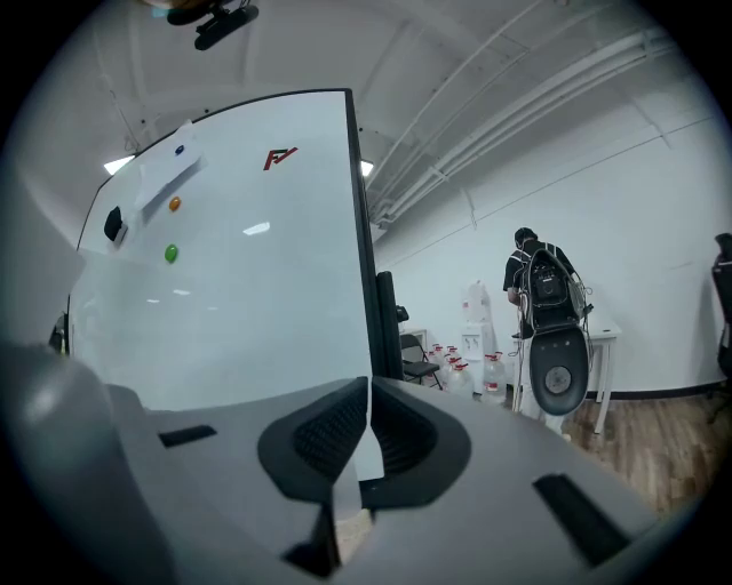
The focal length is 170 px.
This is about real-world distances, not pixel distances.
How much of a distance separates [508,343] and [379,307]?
2.230m

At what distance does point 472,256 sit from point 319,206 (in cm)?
241.7

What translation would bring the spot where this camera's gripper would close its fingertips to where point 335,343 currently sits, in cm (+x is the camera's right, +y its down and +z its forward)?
(-3.8, 1.7, 11.8)

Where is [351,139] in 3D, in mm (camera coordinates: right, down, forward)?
(-35, -316, 289)

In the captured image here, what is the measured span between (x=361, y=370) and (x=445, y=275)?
102.56 inches

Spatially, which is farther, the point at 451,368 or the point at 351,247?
the point at 451,368

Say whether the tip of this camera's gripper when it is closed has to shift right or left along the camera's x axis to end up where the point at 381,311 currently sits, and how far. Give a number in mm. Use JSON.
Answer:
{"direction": "right", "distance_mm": 25}

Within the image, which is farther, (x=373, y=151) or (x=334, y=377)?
(x=373, y=151)

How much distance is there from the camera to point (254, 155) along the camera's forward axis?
254 millimetres

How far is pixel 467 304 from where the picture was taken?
2.052 meters

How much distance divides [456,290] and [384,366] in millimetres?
2451

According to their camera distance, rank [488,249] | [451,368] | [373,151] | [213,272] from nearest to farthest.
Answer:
[213,272] → [451,368] → [488,249] → [373,151]

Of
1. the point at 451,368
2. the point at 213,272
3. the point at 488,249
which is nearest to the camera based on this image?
the point at 213,272

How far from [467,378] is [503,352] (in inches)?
26.01

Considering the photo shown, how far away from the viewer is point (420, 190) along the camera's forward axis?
7.611 ft

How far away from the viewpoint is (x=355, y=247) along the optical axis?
0.821ft

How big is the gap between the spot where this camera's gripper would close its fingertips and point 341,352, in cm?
12.5

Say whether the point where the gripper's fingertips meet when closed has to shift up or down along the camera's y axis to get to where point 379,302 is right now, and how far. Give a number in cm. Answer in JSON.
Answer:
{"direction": "up", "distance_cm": 3.8}

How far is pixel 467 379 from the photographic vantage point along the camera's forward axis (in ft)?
4.929

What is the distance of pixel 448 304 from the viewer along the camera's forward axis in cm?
244.1

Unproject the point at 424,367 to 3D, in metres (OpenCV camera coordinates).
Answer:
(0.697, 0.942, 1.989)

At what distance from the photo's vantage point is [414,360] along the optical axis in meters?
2.498

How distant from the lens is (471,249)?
2138 mm

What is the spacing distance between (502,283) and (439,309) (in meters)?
1.021

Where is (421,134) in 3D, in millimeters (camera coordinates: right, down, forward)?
(796, -2387, 2007)

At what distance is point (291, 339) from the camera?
21.7 centimetres
